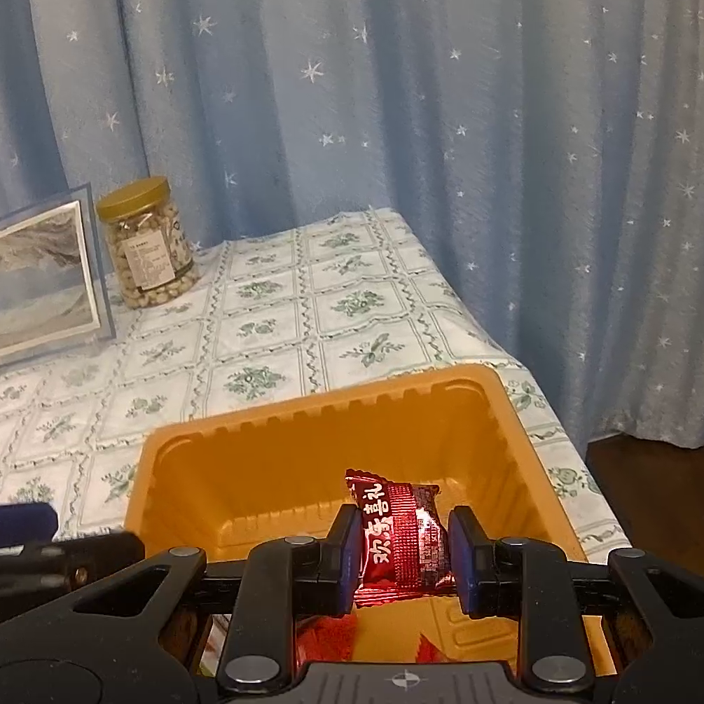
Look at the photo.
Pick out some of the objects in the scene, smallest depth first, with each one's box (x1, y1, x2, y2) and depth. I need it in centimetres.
orange plastic bin: [126, 364, 585, 663], 30.5 cm
jar with yellow lid: [97, 177, 200, 308], 54.2 cm

